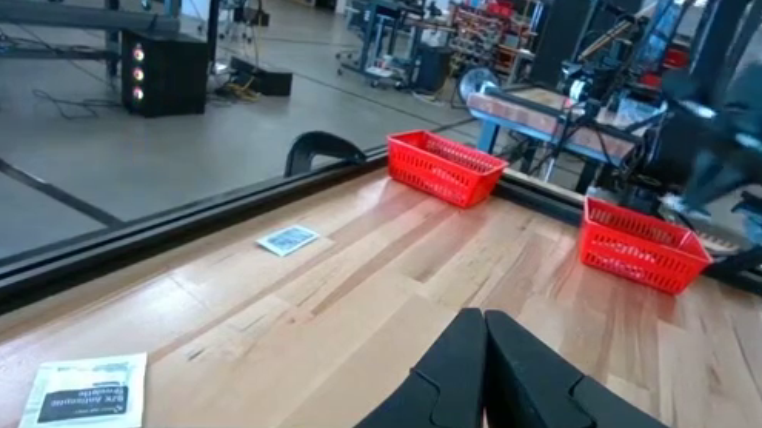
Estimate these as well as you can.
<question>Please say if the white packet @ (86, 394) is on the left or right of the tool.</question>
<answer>left</answer>
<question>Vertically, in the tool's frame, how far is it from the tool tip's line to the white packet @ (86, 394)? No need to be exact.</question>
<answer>down 4 inches</answer>
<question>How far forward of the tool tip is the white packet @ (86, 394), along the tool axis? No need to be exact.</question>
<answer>about 5 inches</answer>
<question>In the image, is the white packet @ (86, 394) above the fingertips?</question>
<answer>no</answer>
